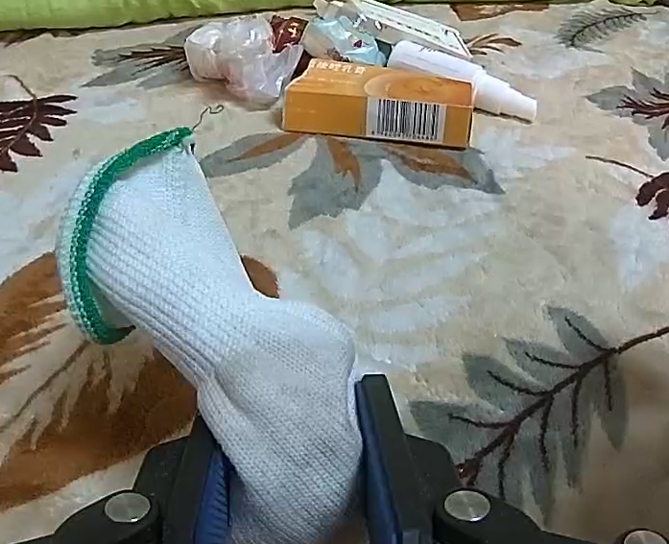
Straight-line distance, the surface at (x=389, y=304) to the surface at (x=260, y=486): 12 cm.
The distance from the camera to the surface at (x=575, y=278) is 22 cm.
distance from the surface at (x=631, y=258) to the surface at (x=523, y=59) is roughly 23 cm
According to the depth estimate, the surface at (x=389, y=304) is 21 cm from the camera.
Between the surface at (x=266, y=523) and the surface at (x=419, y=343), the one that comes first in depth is the surface at (x=266, y=523).
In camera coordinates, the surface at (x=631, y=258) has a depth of 23 cm.
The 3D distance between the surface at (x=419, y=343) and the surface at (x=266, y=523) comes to 11 cm.
